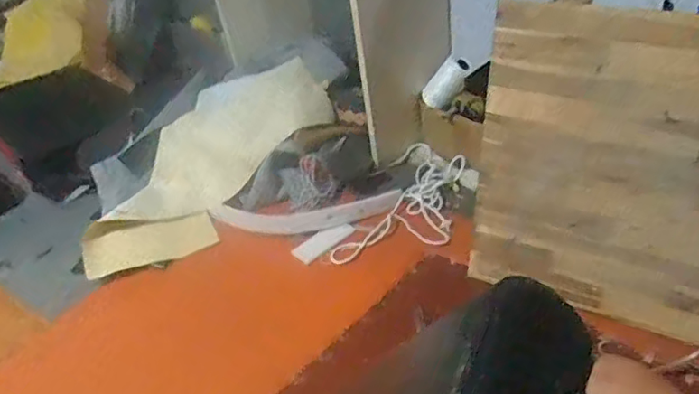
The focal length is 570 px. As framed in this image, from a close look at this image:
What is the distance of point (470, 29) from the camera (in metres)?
1.328

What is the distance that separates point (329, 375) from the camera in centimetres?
94.6

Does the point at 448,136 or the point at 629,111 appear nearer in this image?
the point at 629,111

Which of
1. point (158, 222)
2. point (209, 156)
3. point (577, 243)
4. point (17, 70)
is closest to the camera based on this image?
point (577, 243)

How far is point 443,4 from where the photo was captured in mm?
1318

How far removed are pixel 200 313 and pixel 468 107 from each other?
0.700 m

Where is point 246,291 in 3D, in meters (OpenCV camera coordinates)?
(-0.203, 0.190, 1.161)

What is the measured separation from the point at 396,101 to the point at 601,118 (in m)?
0.524

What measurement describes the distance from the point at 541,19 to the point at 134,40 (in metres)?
1.243

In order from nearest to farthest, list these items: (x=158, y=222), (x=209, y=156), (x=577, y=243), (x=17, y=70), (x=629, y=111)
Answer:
(x=629, y=111) < (x=577, y=243) < (x=158, y=222) < (x=209, y=156) < (x=17, y=70)

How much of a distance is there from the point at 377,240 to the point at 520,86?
44.4cm

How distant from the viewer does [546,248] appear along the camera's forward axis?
0.964m

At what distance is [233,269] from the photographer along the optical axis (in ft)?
3.819

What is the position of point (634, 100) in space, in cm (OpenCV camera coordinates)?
(42.9, -14.5, 82.1)

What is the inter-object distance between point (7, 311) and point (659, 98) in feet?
4.058

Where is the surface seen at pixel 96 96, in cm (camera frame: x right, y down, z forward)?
(-73.2, -29.2, 174.9)

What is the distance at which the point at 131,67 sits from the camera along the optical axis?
5.636 feet

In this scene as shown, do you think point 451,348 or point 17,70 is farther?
point 17,70

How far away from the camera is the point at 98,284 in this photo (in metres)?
1.213

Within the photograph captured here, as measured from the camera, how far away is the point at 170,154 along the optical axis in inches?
56.29

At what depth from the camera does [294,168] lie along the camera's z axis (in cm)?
130.6

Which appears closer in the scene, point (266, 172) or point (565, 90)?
point (565, 90)

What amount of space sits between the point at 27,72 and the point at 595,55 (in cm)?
195.6
